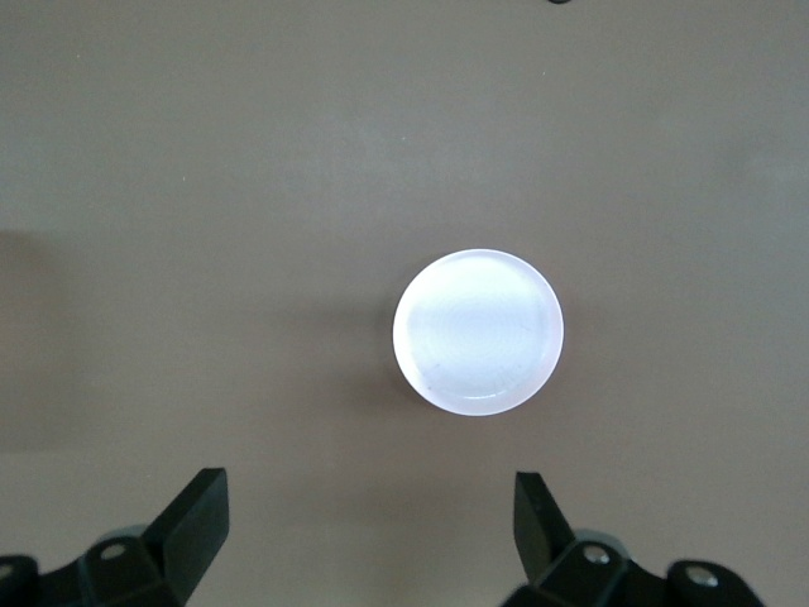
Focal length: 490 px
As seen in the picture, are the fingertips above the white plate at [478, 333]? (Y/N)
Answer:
N
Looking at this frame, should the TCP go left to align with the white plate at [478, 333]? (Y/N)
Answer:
N
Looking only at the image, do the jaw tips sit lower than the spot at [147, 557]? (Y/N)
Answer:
N
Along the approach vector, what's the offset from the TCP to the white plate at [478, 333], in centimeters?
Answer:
38.4 cm
